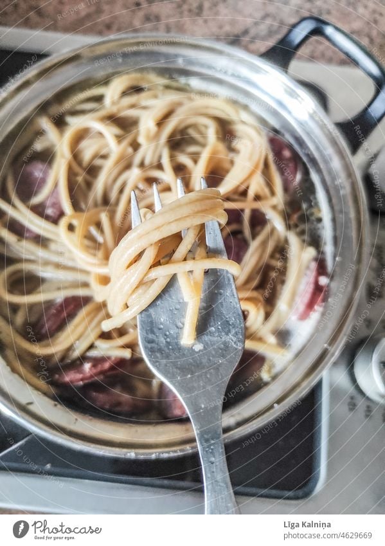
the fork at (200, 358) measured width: 0.9 inches
